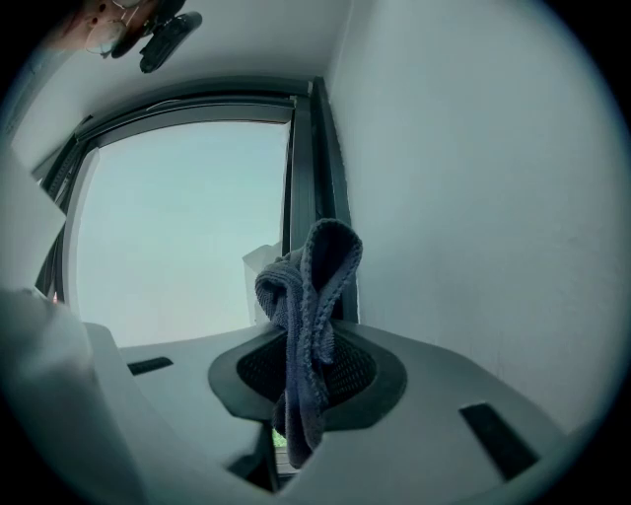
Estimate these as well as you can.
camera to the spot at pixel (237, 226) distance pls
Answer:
approximately 29.6 centimetres
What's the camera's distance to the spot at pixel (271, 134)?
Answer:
approximately 34.3 centimetres
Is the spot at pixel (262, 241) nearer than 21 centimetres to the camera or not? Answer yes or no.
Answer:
no
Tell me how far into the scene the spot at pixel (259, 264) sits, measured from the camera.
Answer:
approximately 26.8 centimetres
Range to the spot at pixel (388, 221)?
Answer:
approximately 10.6 centimetres
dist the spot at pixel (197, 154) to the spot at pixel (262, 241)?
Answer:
approximately 29.9 centimetres
